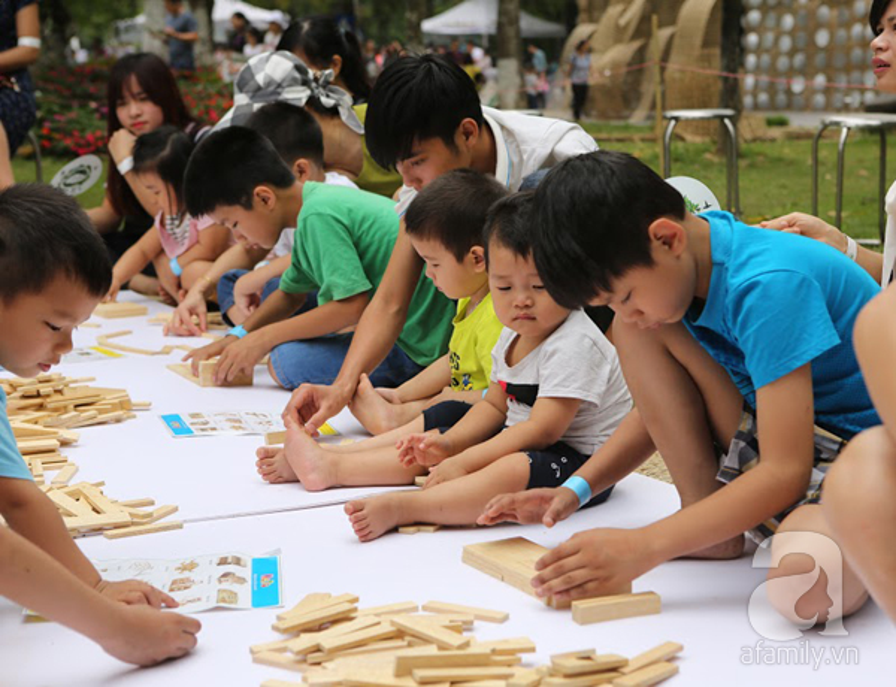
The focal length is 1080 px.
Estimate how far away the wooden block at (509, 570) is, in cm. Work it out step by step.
Edges: (462, 561), (537, 596)
Real size ≈ 16.8 cm
Size in the image = √((537 - 462)² + (596 - 561)²) = 83 px
Depth = focal length × real size / size in the image = 1080 × 16.8 / 83 = 218.6 cm
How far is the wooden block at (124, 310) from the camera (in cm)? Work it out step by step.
Edges: (94, 312), (148, 309)
Real size ≈ 26.6 cm
Size in the image = √((148 - 94)² + (312 - 309)²) = 54 px
Depth = focal length × real size / size in the image = 1080 × 26.6 / 54 = 532.0 cm
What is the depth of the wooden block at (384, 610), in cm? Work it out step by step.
Edges: (357, 614), (418, 606)
Real size ≈ 11.2 cm
Size in the image = √((418 - 357)² + (614 - 606)²) = 62 px
Depth = focal length × real size / size in the image = 1080 × 11.2 / 62 = 195.1 cm
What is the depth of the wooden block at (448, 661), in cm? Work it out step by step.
Edges: (394, 666), (491, 654)
Real size ≈ 15.6 cm
Size in the image = √((491 - 394)² + (666 - 654)²) = 98 px
Depth = focal length × real size / size in the image = 1080 × 15.6 / 98 = 171.9 cm
